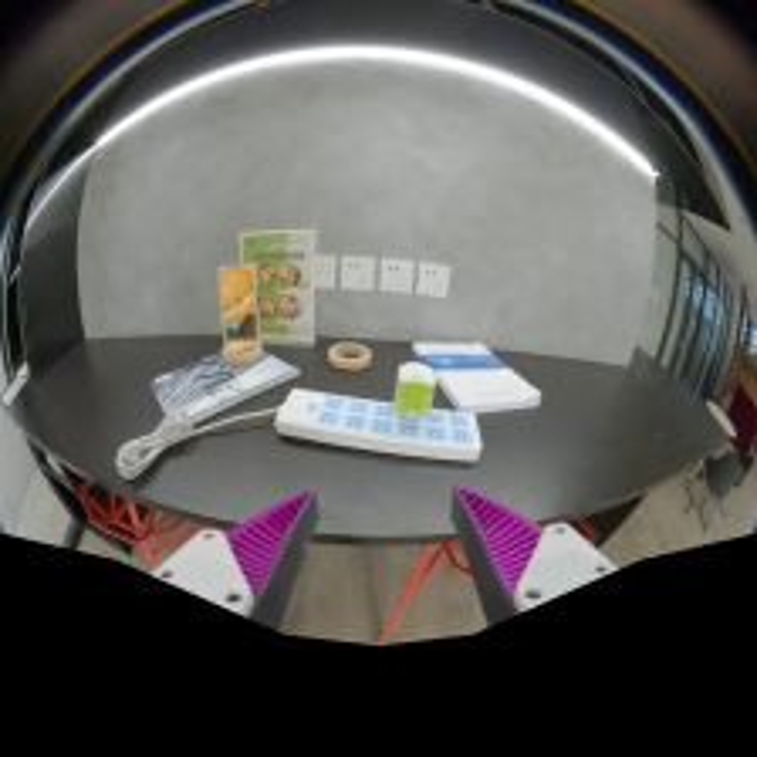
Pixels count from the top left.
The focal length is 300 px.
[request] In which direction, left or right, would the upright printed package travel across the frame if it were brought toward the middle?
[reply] right
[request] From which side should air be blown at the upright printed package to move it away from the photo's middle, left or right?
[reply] right
